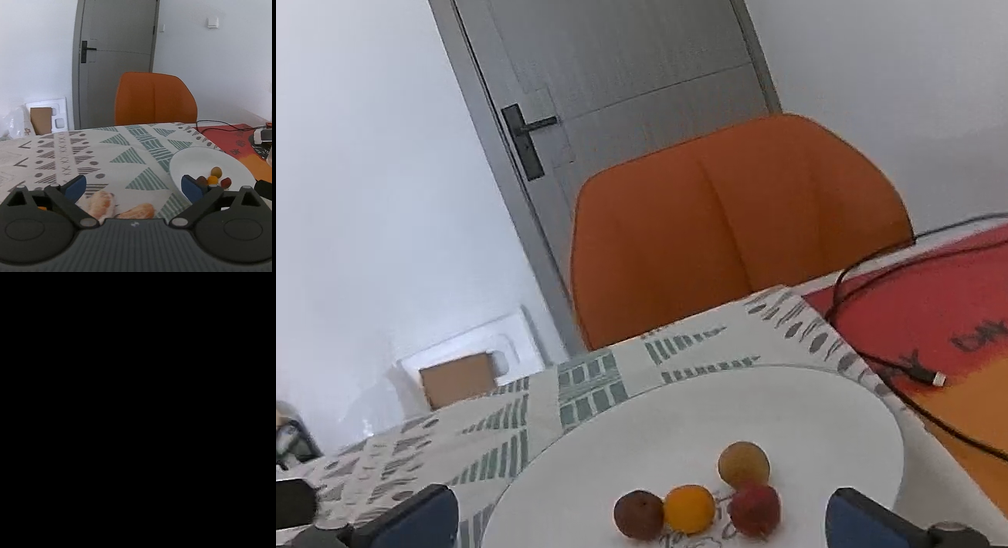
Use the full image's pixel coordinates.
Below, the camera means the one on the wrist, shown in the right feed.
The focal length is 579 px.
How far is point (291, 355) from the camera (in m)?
1.752
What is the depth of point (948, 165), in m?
0.949
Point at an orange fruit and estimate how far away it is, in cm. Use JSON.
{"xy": [689, 508], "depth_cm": 26.8}
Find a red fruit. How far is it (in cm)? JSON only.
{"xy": [756, 509], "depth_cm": 25.0}
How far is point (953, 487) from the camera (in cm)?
22.5
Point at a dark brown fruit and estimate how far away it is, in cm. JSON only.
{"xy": [637, 513], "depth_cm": 28.0}
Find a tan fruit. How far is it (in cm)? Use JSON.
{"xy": [743, 462], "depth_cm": 28.5}
